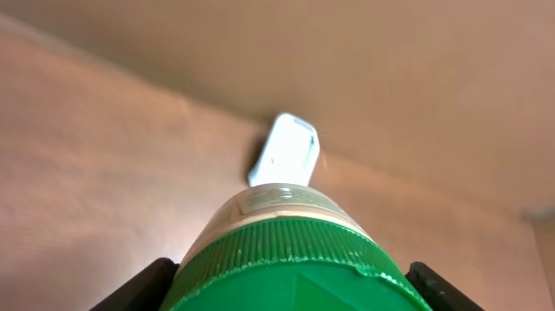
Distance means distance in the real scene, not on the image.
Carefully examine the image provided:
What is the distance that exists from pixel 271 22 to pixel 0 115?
1.319ft

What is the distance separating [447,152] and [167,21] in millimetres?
604

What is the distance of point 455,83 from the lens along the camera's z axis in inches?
20.27

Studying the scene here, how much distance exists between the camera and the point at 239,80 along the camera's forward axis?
576 mm

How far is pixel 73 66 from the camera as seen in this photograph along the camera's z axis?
54.3 centimetres

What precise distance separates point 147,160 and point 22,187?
0.540ft

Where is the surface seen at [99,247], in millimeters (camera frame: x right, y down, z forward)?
(-248, 129, 458)

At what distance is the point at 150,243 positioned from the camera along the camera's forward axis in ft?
1.608

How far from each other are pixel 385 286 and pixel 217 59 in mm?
523

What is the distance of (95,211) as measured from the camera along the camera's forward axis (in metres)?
0.474

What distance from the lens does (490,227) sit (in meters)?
0.914

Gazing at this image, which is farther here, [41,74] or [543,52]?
[41,74]

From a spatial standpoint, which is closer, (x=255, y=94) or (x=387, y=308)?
(x=387, y=308)

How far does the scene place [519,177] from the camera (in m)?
0.758

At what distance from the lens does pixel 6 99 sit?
479 mm

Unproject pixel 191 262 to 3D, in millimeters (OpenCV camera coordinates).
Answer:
(-20, 26, 78)

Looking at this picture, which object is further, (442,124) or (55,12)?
(442,124)

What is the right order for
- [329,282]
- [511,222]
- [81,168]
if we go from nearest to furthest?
[329,282] → [81,168] → [511,222]

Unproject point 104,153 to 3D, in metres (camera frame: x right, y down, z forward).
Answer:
(-0.267, -0.003, 0.512)

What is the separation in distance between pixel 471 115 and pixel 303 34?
350 millimetres

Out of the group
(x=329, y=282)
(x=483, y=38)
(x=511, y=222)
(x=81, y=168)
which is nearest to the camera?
(x=329, y=282)

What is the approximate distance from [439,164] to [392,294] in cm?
77.3

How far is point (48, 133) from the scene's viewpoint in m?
0.486
